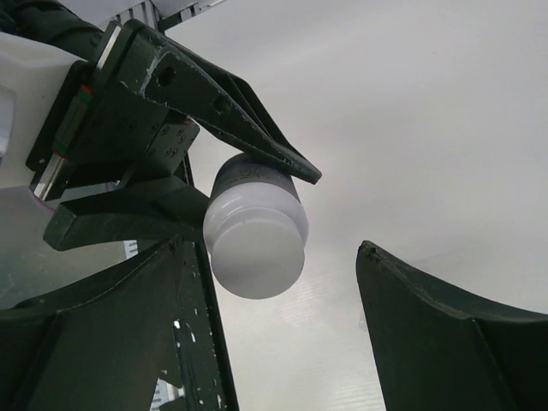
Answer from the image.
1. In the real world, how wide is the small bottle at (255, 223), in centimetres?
4.8
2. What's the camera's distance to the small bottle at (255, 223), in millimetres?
133
